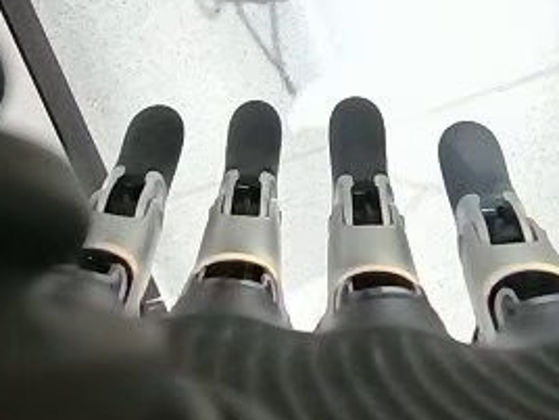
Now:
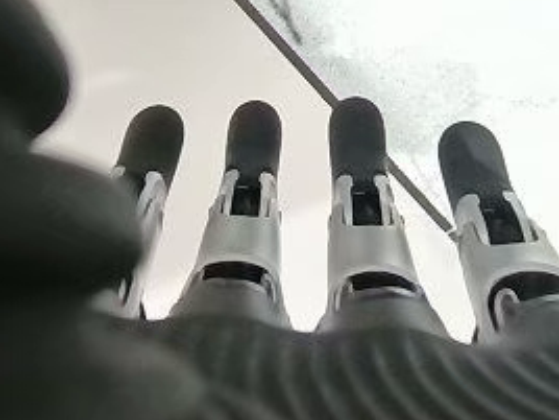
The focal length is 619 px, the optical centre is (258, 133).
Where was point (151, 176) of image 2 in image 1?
on the gripper
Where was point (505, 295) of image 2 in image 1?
on the gripper
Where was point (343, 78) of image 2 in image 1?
[106, 119]
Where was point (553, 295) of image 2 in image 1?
on the gripper
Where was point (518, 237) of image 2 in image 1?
on the gripper
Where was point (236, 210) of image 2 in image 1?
on the gripper
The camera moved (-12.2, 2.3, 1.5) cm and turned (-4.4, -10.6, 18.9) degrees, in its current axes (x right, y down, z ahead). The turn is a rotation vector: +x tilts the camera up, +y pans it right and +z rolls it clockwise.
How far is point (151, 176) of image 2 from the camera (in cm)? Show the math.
Match in image 1: it moves with the camera, so can't triangulate
Estimated depth: about 11.4 cm
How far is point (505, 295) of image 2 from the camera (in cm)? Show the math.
Match in image 1: it moves with the camera, so can't triangulate
Estimated depth: about 8.6 cm
